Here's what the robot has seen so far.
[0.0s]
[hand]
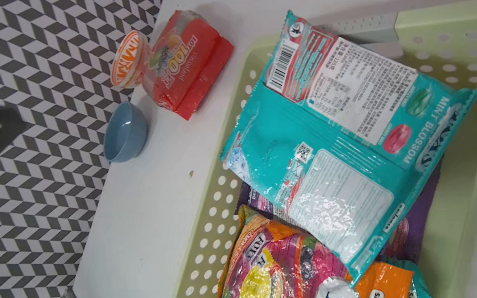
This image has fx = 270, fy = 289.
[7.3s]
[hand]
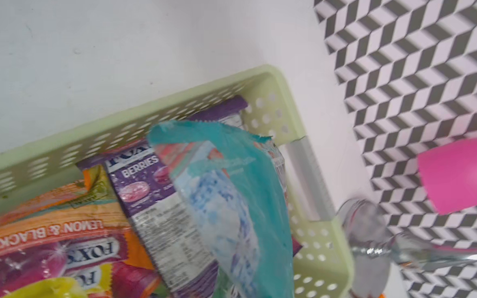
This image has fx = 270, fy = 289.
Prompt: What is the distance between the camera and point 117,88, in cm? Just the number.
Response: 24

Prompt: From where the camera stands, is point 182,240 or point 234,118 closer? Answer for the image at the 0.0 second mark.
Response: point 234,118

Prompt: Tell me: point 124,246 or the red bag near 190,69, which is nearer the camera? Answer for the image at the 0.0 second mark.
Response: red bag near 190,69

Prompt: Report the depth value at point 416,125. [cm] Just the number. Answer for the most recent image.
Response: 38

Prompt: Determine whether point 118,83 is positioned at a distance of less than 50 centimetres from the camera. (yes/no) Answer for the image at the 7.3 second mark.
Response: Yes.

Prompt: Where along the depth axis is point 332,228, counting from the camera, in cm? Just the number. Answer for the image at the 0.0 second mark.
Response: 19

